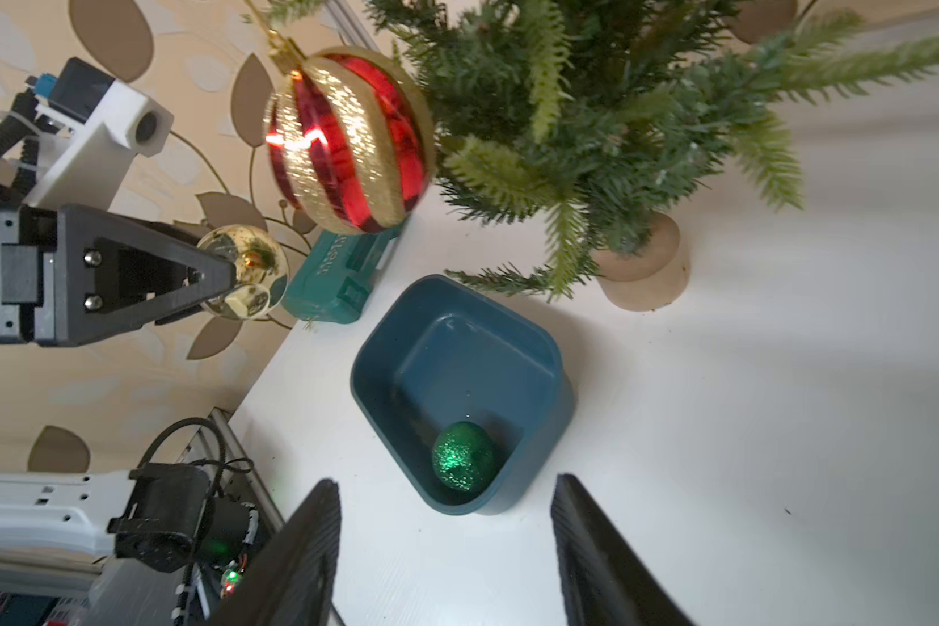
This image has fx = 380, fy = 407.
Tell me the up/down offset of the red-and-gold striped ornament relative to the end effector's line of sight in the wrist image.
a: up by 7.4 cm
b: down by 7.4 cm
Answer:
a
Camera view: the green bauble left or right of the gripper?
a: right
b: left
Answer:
a
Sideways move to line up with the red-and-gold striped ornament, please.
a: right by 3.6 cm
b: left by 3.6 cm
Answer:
b
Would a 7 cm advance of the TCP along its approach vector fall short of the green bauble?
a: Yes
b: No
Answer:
a
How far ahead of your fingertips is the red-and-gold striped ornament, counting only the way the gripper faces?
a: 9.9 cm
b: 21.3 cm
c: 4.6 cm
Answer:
a
